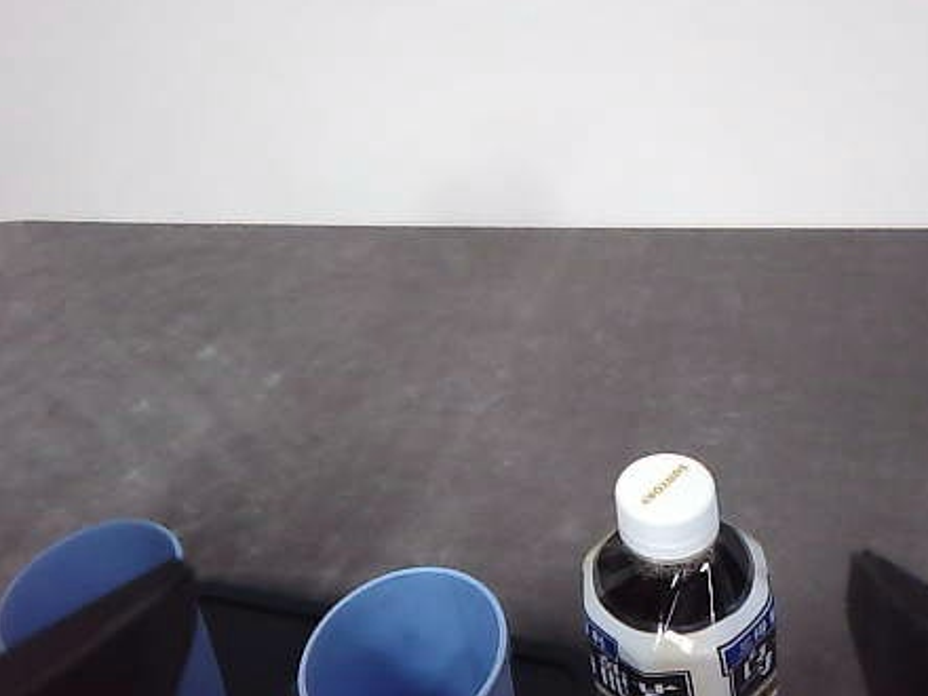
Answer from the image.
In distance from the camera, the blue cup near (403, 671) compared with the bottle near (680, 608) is farther.
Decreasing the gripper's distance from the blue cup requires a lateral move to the left.
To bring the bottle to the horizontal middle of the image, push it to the left.
